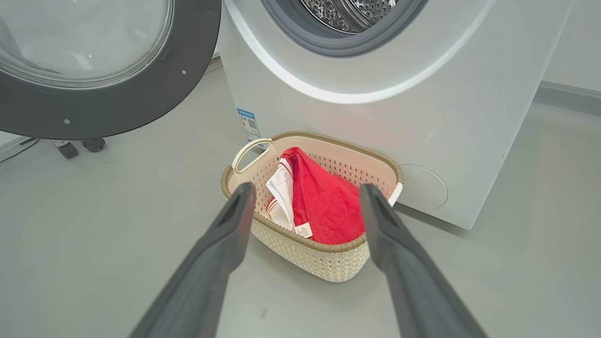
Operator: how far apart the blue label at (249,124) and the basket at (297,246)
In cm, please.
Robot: About 40.3 centimeters
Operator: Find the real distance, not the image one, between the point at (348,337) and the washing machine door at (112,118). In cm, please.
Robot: About 50.9 centimeters
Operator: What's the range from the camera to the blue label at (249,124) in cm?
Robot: About 69.4 centimeters
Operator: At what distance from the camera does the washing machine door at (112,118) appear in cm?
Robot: About 42.9 centimeters
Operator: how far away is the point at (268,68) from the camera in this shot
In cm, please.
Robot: About 53.1 centimeters
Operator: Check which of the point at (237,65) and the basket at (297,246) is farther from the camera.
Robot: The point at (237,65)
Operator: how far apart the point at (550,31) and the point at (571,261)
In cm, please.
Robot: About 39.1 centimeters
